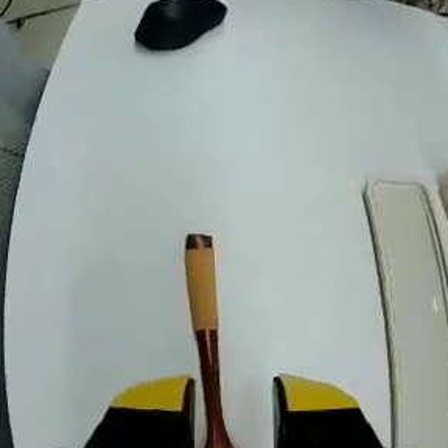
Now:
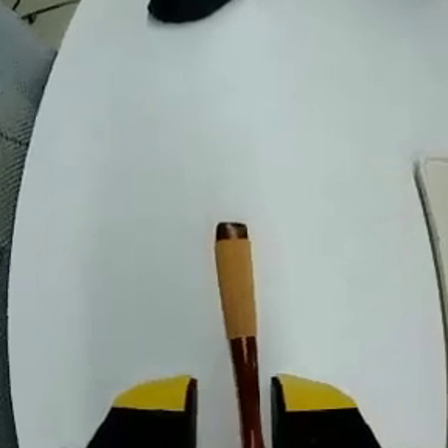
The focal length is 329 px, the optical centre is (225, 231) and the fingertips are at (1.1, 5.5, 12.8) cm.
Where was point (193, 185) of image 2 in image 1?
[167, 202]
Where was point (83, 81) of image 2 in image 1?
[72, 103]
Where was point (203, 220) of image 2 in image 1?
[174, 234]
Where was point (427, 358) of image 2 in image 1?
[371, 359]
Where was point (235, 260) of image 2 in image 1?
[202, 267]
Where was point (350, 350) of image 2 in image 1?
[300, 349]
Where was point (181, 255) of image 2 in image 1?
[154, 264]
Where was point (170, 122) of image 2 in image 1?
[149, 145]
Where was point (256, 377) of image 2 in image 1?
[218, 370]
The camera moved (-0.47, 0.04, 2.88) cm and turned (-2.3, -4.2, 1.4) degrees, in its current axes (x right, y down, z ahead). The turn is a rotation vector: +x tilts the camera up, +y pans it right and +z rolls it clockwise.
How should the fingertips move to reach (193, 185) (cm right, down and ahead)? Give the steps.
Same point in image 1: (167, 202)
Lens distortion: small
With the camera's turn undone = (167, 202) rotated by (2.3, 4.2, -1.4) degrees = (191, 190)
Shift in y = 190 - 185 = 5 px, too small to triangulate
Estimated depth ~ 18.2 cm
Right of the camera = (x - centre x) * depth / focal length = (193 - 225) * 18.2 / 329 = -1.8 cm
Down from the camera = (y - centre y) * depth / focal length = (185 - 231) * 18.2 / 329 = -2.5 cm
Offset = (right, down, depth) - fingertips = (-1.8, -2.5, 18.2) - (1.1, 5.5, 12.8) = (-2.9, -8.0, 5.4) cm
Would the fingertips close on that exact spot? no
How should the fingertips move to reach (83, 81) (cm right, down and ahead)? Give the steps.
Same point in image 1: (72, 103)
Lens distortion: too large to triangulate
Estimated depth ~ 22.3 cm
Right of the camera ~ -11.2 cm
Down from the camera ~ -11.9 cm
Offset = (right, down, depth) - fingertips = (-11.2, -11.9, 22.3) - (1.1, 5.5, 12.8) = (-12.3, -17.4, 9.5) cm
Would the fingertips close on that exact spot? no
